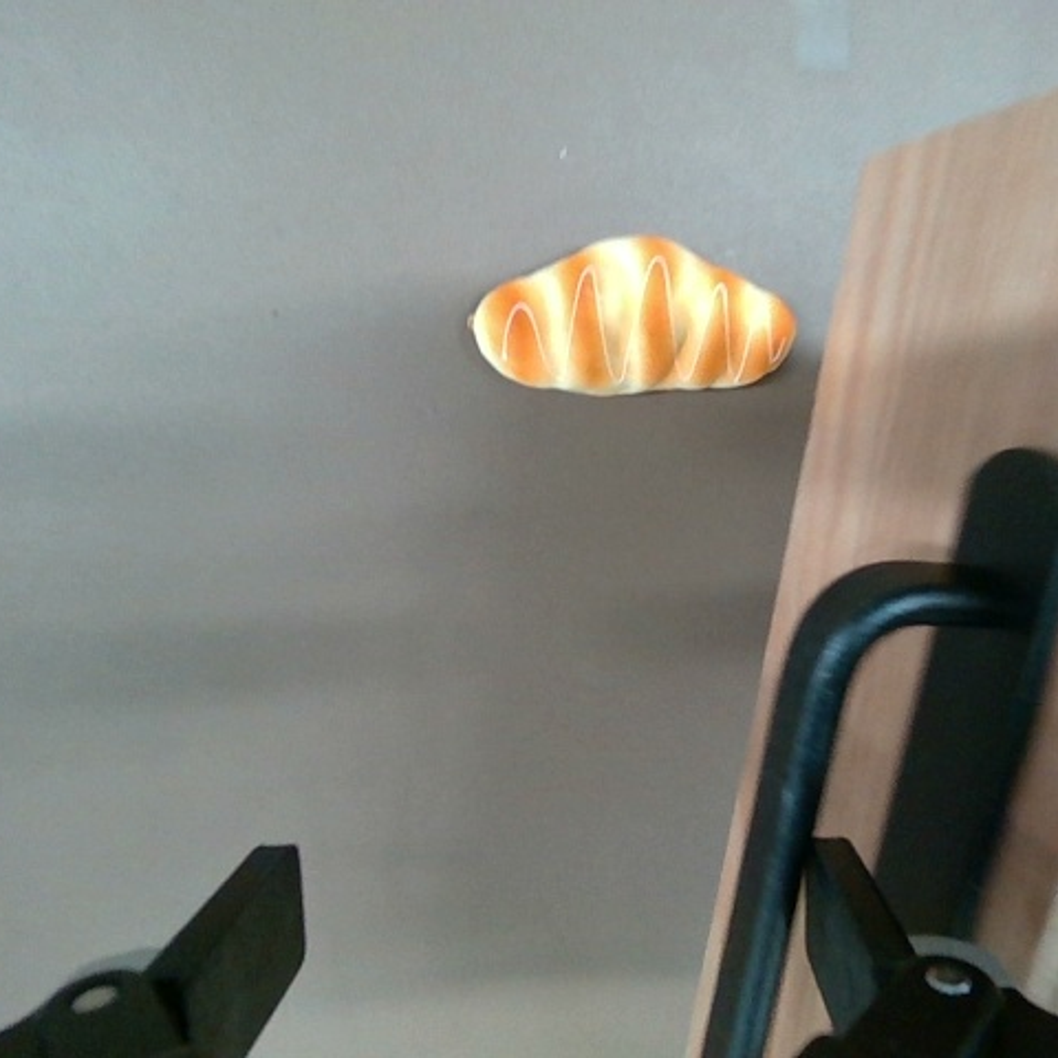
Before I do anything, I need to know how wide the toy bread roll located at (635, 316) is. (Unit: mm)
61
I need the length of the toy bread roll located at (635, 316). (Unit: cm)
13.2
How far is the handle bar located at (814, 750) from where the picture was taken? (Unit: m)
0.136
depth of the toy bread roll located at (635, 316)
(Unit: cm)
33.4
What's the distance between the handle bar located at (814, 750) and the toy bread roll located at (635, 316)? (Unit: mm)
233
